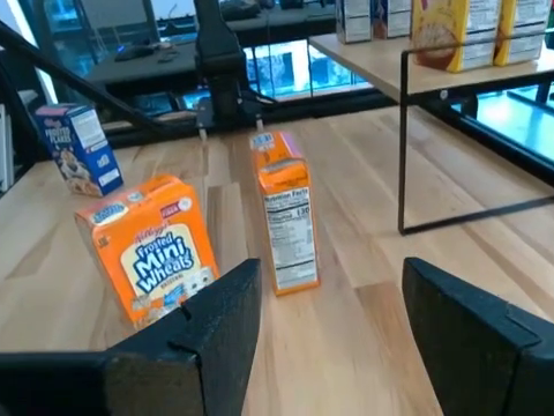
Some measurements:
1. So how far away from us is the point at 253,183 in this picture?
533 millimetres
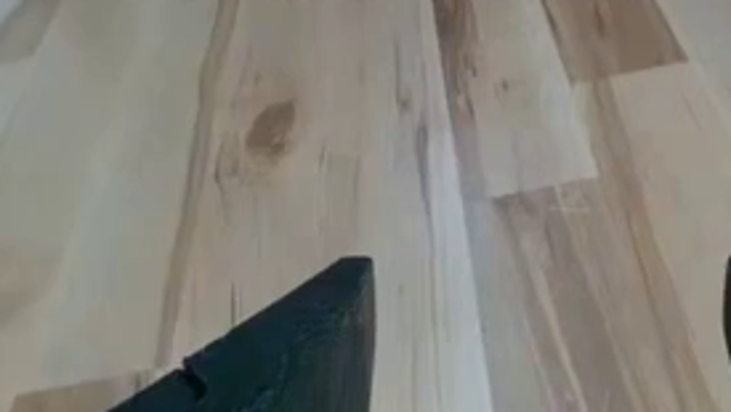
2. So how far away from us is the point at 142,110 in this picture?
356 millimetres
